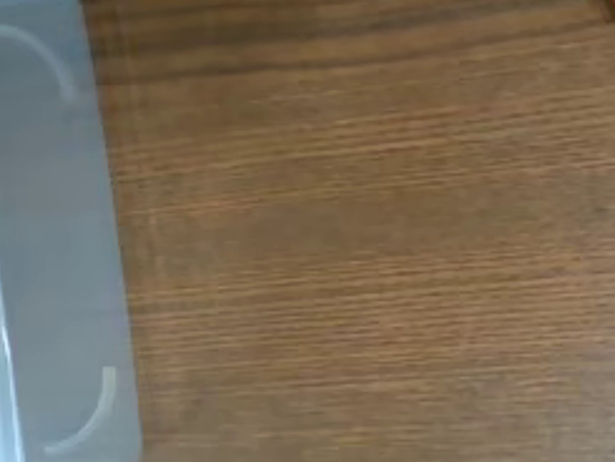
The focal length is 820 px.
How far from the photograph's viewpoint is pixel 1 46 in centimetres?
24.0

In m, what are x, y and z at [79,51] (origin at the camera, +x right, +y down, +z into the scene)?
(-0.074, -0.058, 0.279)

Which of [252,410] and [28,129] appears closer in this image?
[28,129]

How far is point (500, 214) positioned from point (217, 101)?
0.326 ft

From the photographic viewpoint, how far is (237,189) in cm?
27.4

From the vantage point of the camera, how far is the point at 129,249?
0.928 ft

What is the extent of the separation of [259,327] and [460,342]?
6.7 centimetres

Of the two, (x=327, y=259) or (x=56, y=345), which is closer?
(x=56, y=345)

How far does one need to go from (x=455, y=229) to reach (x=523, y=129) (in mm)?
38

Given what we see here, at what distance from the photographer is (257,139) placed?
272mm

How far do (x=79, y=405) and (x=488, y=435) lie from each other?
12.9cm

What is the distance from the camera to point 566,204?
0.25 m

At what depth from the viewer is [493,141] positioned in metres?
0.26

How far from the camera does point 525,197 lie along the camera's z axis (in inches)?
9.98

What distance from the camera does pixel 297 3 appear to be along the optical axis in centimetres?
26.8

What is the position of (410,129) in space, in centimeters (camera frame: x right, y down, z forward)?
(3.3, -3.2, 26.1)

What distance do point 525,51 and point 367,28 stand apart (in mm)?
50

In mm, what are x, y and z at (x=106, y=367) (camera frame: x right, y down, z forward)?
(-65, 45, 269)

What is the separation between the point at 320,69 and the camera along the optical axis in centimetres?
26.7

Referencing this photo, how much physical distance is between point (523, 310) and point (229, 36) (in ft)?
0.43

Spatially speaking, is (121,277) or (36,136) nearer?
(36,136)
